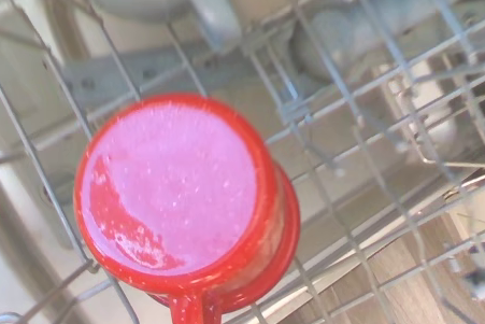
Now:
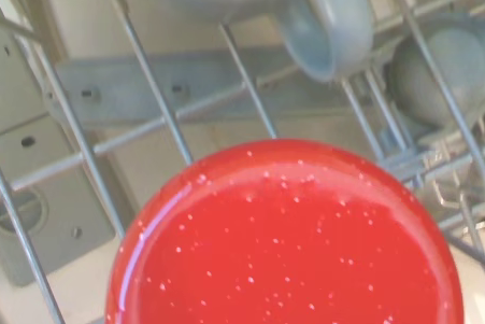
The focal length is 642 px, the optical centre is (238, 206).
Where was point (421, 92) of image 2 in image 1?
[310, 58]
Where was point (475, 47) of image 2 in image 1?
[344, 22]
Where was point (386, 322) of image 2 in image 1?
[225, 182]
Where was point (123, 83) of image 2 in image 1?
[109, 73]
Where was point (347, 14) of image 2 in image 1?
[214, 9]
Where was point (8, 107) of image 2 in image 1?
[48, 109]
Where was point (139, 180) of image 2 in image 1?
hidden
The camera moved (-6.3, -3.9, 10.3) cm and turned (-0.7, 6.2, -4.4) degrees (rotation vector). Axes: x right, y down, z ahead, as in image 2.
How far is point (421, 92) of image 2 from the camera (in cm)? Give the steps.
Match in image 1: (310, 58)
Lens distortion: small
Without the rotation = (310, 58) rotated by (0.7, -6.2, 4.4) degrees = (252, 54)
Parallax in x = 252 - 421 = -169 px
Pixels from centre = 252 - 238 = 14 px
Depth = (focal length * move right - pixels from centre * move ahead) / parallax = (642 * (-6.3) - 14 * 10.3) / (-169) = (-4044.6 - 144.2) / (-169) = -4188.8 / (-169) = 24.8 cm
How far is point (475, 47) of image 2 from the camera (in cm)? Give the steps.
Match in image 1: (344, 22)
Lens distortion: small
Without the rotation = (344, 22) rotated by (0.7, -6.2, 4.4) degrees = (288, 22)
Parallax in x = 288 - 475 = -187 px
Pixels from centre = 288 - 238 = 50 px
Depth = (focal length * move right - pixels from centre * move ahead) / parallax = (642 * (-6.3) - 50 * 10.3) / (-187) = (-4044.6 - 515) / (-187) = -4559.6 / (-187) = 24.4 cm
